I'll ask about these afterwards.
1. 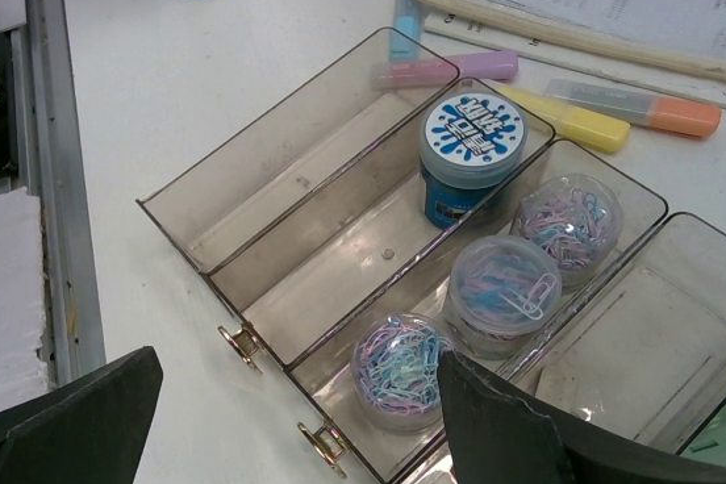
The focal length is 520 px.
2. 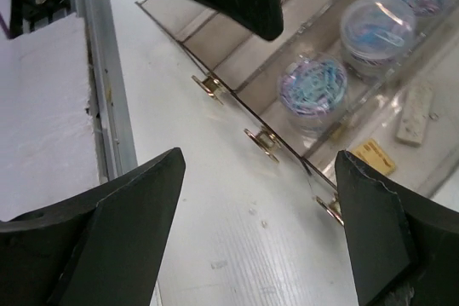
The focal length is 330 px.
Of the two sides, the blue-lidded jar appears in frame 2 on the right.
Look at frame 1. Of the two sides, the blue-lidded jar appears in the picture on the right.
